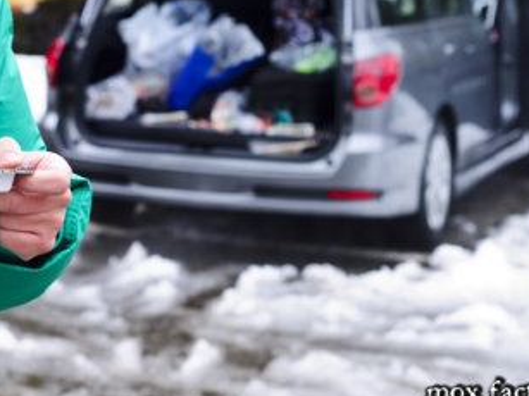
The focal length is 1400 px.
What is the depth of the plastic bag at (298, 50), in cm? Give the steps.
Opposite edges: (270, 63), (336, 49)
Physical span ≈ 33.4 cm
Span in pixels = √((336 − 270)² + (63 − 49)²) = 67 px
Depth = focal length × physical span / span in pixels = 1400 × 33.4 / 67 = 697.9 cm
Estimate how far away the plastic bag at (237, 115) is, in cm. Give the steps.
Opposite edges: (210, 121), (267, 121)
Physical span ≈ 28.2 cm
Span in pixels = 267 − 210 = 57 px
Depth = focal length × physical span / span in pixels = 1400 × 28.2 / 57 = 692.6 cm
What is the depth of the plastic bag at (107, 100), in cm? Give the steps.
Opposite edges: (85, 98), (138, 98)
Physical span ≈ 26.3 cm
Span in pixels = 138 − 85 = 53 px
Depth = focal length × physical span / span in pixels = 1400 × 26.3 / 53 = 694.7 cm
